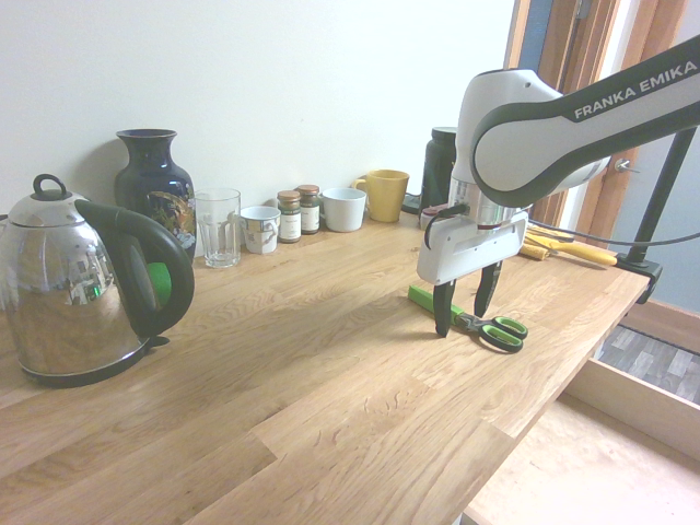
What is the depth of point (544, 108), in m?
0.37
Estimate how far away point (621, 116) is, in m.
0.34
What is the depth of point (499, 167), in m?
0.40
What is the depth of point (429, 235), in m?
0.53
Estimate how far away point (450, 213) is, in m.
0.53
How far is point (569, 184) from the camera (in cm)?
43.3
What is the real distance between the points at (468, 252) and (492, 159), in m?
0.18
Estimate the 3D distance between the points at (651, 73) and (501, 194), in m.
0.14
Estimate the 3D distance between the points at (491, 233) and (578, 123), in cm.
24.2
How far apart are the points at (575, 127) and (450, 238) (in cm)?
20.0
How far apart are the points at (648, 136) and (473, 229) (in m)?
0.24
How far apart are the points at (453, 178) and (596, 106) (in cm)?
21.8
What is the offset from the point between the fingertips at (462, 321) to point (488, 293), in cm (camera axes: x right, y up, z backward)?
4.0, 4.2, 0.1
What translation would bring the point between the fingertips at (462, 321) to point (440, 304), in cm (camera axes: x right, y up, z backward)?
-4.3, 3.0, 4.8
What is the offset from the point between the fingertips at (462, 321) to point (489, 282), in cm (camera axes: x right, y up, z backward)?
3.9, 5.9, 0.7
